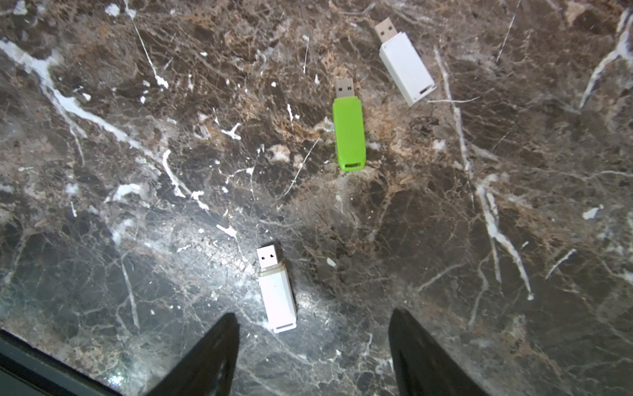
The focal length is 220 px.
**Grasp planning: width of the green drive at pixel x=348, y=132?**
1.9 centimeters

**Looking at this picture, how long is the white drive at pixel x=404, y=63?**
5.4 centimeters

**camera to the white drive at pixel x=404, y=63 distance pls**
14.3 centimeters

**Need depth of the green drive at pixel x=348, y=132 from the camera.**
14.3 centimeters

